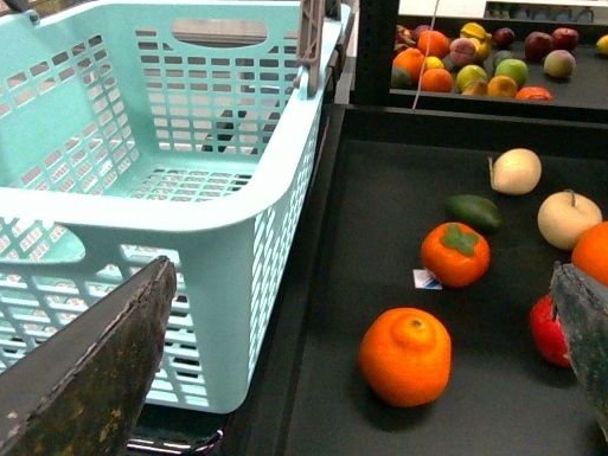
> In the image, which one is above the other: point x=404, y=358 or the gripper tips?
The gripper tips.
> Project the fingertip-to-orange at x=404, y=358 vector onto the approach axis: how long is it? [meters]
0.222 metres.
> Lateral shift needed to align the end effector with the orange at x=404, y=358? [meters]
Right 0.071 metres.
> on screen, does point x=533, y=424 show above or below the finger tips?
Below.
